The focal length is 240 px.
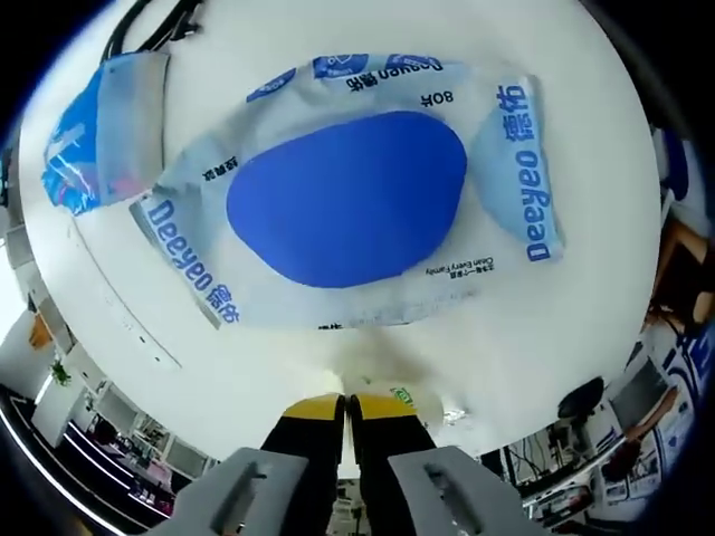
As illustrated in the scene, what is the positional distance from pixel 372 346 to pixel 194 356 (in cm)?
18.5

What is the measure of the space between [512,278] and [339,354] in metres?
0.132

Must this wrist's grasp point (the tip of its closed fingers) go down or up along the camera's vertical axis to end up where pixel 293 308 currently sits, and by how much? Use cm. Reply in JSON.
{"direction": "up", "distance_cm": 3.8}

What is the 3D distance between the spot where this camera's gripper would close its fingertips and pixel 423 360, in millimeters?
72

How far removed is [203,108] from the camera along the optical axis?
85 mm

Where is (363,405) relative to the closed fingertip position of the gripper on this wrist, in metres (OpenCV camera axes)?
(0.007, 0.001, -0.033)

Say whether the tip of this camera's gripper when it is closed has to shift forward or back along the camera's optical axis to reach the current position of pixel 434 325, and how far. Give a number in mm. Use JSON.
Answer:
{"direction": "forward", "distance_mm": 26}

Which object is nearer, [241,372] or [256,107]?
[256,107]

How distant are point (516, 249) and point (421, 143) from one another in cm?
6.7

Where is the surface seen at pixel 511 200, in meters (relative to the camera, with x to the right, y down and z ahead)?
(0.075, -0.040, 0.089)

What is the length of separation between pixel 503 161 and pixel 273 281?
126mm

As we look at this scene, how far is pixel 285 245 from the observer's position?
0.337ft

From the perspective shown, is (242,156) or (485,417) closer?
(242,156)

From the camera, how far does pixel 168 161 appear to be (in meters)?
0.100

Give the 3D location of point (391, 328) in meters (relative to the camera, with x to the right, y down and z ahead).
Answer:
(0.025, 0.029, 0.154)

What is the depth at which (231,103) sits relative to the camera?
8.5 centimetres

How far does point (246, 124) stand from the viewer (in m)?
0.080

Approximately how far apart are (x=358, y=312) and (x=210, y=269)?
0.083 meters

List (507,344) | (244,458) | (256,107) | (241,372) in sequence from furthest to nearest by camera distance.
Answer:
(241,372), (507,344), (256,107), (244,458)

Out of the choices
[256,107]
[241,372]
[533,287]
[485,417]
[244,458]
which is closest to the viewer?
[244,458]

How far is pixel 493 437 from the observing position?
0.883 ft

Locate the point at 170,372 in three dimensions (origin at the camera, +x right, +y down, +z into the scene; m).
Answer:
(-0.250, 0.120, 0.236)

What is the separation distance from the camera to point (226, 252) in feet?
0.355

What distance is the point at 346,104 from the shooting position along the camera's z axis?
81 mm

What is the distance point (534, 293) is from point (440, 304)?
0.084 metres

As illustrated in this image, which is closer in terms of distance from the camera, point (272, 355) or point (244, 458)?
point (244, 458)

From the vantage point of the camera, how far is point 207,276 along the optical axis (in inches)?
4.48
